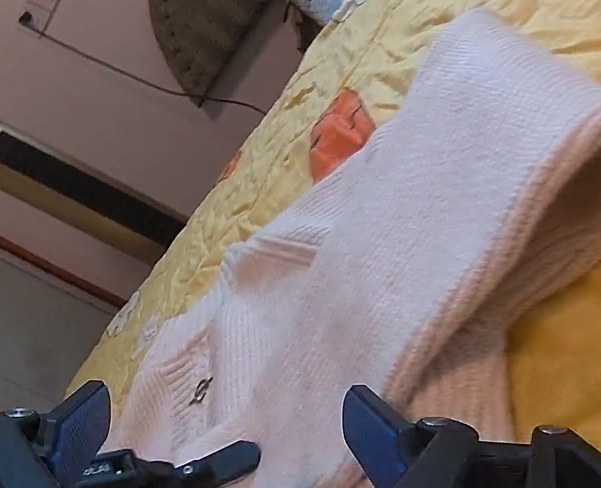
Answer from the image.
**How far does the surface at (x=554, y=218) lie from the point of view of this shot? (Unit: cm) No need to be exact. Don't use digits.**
sixteen centimetres

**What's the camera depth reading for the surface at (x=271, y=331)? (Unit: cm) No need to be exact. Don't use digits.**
thirty-two centimetres

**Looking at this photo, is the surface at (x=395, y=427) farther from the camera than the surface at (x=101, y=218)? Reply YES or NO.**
NO

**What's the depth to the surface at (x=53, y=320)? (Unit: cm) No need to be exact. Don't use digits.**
one hundred fifty centimetres

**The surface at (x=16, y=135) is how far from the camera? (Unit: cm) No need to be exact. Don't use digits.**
ninety-eight centimetres

